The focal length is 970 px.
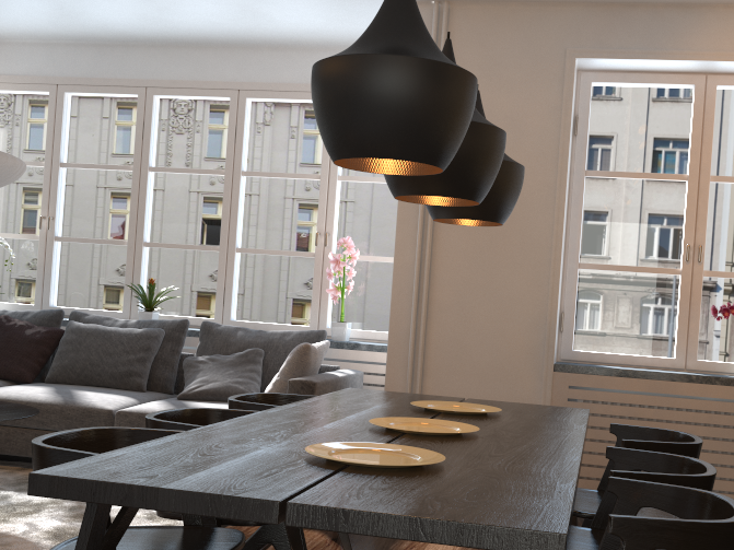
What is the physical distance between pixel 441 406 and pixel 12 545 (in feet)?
5.87

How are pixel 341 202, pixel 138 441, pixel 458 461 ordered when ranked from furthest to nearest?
pixel 341 202 > pixel 138 441 > pixel 458 461

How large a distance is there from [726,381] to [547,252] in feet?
3.85

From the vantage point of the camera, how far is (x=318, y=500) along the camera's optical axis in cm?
189

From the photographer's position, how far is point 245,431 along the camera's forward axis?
279 cm

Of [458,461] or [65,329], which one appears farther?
[65,329]

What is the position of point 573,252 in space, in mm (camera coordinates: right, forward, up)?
(1181, 5475, 131)

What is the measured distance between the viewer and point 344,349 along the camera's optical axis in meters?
6.19

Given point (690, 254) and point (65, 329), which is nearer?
point (690, 254)

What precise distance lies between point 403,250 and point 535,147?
0.94 meters

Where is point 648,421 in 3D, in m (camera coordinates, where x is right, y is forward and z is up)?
(1.51, 5.10, -0.79)

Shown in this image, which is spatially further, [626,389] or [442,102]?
[626,389]

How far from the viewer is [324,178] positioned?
6599 mm

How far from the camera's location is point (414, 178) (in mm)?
2943

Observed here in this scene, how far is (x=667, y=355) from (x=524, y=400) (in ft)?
165

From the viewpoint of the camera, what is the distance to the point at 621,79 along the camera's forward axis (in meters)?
5.45

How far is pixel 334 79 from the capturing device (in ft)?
7.43

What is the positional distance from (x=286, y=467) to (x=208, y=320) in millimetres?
4609

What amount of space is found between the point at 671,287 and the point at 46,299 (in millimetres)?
50151

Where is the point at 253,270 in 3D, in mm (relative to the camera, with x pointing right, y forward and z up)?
(-7368, 63479, 264)

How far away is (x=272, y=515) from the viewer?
1865mm

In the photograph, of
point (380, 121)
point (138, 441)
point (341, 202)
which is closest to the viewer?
point (380, 121)

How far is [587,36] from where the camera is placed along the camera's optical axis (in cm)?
528
